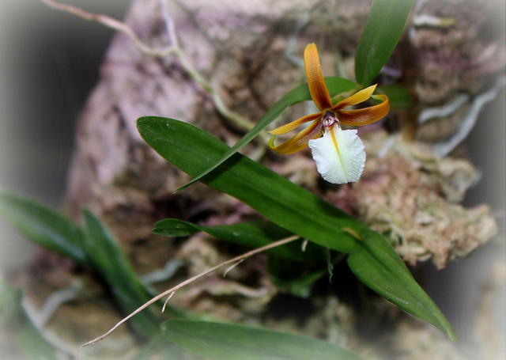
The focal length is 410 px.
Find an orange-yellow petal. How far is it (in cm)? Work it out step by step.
Position in the image: (316, 78)
Opposite edges: (307, 45), (324, 109)
Size in pixels = √((324 − 307)² + (109 − 45)²) = 66 px
Physical size ≈ 1.1 cm
Depth = focal length × physical size / size in pixels = 410 × 1.1 / 66 = 6.8 cm
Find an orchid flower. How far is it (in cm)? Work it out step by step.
Position in the image: (327, 124)
Opposite edges: (313, 43), (338, 183)
Size in pixels = √((338 − 313)² + (183 − 43)²) = 142 px
Physical size ≈ 2.4 cm
Depth = focal length × physical size / size in pixels = 410 × 2.4 / 142 = 6.9 cm
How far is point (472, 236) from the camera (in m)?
0.094
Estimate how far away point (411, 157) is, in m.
0.108
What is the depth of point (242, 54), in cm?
10.7
